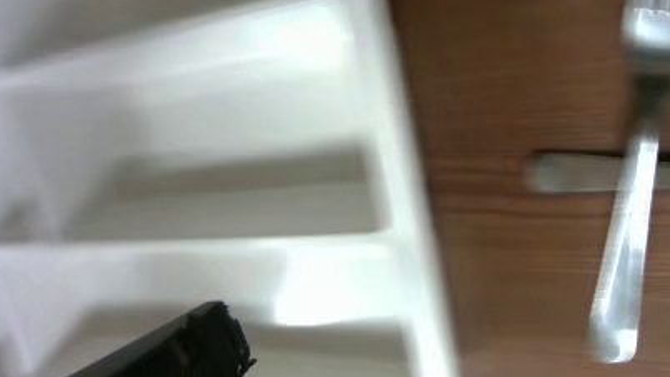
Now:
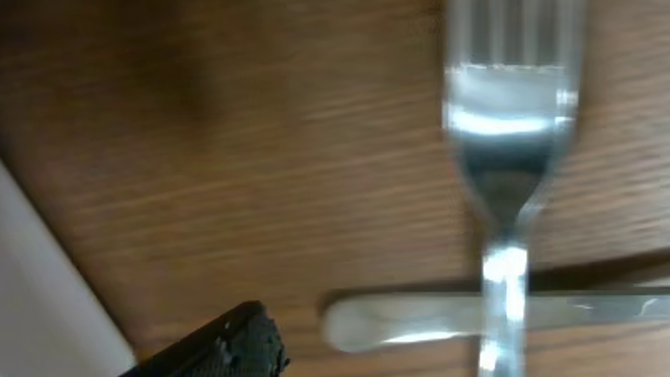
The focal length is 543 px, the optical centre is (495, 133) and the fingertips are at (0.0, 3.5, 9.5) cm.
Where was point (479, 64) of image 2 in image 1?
[643, 9]
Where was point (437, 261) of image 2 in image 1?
[605, 136]
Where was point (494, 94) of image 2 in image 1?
[654, 25]
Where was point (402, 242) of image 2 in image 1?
[587, 120]
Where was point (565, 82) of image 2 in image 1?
out of view
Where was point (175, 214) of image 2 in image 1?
[467, 88]
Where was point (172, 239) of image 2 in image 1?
[461, 103]
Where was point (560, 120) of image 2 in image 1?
out of view
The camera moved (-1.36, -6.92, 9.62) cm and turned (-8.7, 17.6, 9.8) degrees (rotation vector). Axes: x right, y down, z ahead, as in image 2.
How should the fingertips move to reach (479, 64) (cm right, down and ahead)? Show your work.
In image 1: (643, 9)
Lens distortion: small
Without the rotation = (643, 9) rotated by (8.7, -17.6, -9.8) degrees = (445, -87)
Disparity in y = -87 - 64 = -151 px
Pixels from centre = -87 - 133 = -220 px
Depth = (focal length * move down - pixels from centre * move ahead) / disparity = (543 * (-6.92) - (-220) * 9.62) / (-151) = (-3757.56 - (-2116.4)) / (-151) = -1641.16 / (-151) = 10.9 cm
Right of the camera = (x - centre x) * depth / focal length = (479 - 495) * 10.9 / 543 = -0.3 cm
Down from the camera = (y - centre y) * depth / focal length = (64 - 133) * 10.9 / 543 = -1.4 cm
From the fingertips = (right, down, depth) - fingertips = (-0.3, -1.4, 10.9) - (0.0, 3.5, 9.5) = (-0.3, -4.9, 1.4) cm
If I closed now, would that point be between the fingertips? no
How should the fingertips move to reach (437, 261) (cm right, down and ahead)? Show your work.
In image 1: (605, 136)
Lens distortion: small
Without the rotation = (605, 136) rotated by (8.7, -17.6, -9.8) degrees = (429, 49)
Disparity in y = 49 - 261 = -212 px
Pixels from centre = 49 - 133 = -84 px
Depth = (focal length * move down - pixels from centre * move ahead) / disparity = (543 * (-6.92) - (-84) * 9.62) / (-212) = (-3757.56 - (-808.08)) / (-212) = -2949.48 / (-212) = 13.9 cm
Right of the camera = (x - centre x) * depth / focal length = (437 - 495) * 13.9 / 543 = -1.5 cm
Down from the camera = (y - centre y) * depth / focal length = (261 - 133) * 13.9 / 543 = 3.3 cm
From the fingertips = (right, down, depth) - fingertips = (-1.5, 3.3, 13.9) - (0.0, 3.5, 9.5) = (-1.5, -0.2, 4.4) cm
If I closed now, would that point be between the fingertips? no
